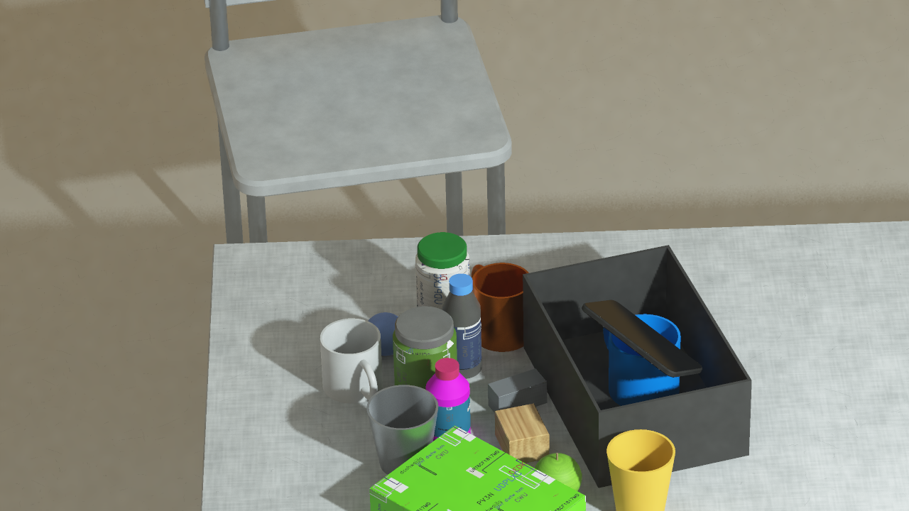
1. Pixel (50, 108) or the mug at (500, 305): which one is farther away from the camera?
Pixel (50, 108).
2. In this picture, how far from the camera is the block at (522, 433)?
4.37 m.
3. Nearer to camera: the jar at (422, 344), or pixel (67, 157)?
The jar at (422, 344).
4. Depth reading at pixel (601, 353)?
4.56 m.
